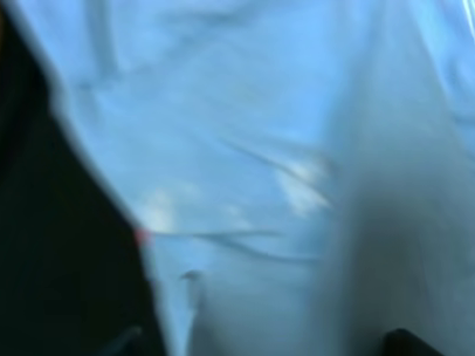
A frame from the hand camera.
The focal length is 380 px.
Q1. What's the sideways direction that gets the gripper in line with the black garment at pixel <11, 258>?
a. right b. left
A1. b.

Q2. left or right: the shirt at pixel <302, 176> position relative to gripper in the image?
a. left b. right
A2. b.

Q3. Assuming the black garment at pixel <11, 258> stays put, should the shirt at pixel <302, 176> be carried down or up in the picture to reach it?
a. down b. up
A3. a.

